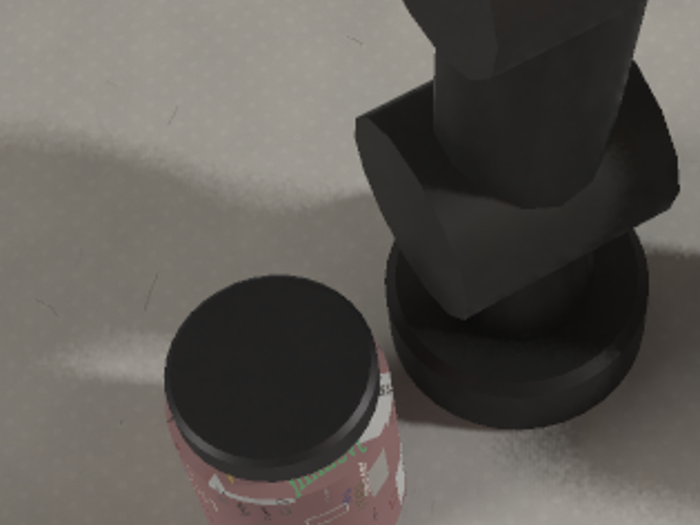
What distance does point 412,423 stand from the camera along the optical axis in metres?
0.629

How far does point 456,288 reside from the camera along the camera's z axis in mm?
534

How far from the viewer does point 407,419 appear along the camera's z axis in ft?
2.067

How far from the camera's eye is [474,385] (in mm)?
598

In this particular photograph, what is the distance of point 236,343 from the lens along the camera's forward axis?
1.762ft

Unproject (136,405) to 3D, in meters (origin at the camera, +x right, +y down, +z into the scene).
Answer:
(-0.079, 0.053, 0.643)

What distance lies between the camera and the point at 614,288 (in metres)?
0.610

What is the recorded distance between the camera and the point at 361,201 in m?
0.679

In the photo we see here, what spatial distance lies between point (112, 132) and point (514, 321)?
0.206 metres

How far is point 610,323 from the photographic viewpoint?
0.603m

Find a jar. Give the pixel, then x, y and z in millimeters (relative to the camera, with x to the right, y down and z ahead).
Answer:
[287,428], at (-19, 50, 521)

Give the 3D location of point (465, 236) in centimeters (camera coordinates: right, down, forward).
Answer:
(3.5, -0.8, 51.6)
